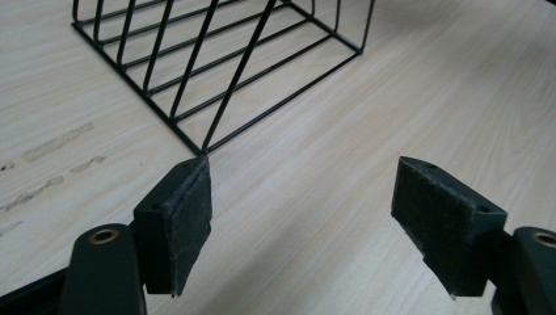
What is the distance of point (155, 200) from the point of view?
0.225 ft

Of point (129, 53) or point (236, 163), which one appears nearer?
point (236, 163)

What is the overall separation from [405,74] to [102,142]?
26.3 cm

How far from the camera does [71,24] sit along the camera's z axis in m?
0.222

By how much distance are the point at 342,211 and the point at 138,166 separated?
0.130 metres

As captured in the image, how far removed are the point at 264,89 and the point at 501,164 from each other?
0.202 metres

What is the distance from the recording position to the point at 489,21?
1.225 ft

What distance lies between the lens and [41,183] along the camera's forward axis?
156 millimetres

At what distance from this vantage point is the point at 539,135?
26.1cm

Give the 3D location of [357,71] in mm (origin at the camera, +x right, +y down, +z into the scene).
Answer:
(73, -80, 263)

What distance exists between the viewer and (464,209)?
0.211 ft

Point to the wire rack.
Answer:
(217, 72)

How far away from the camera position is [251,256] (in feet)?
0.514

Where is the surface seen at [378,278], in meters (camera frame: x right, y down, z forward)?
(0.057, 0.069, 0.162)

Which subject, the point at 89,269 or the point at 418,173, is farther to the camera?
the point at 418,173

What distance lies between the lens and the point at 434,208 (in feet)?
0.243

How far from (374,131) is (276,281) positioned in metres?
0.137

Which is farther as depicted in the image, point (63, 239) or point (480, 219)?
point (63, 239)
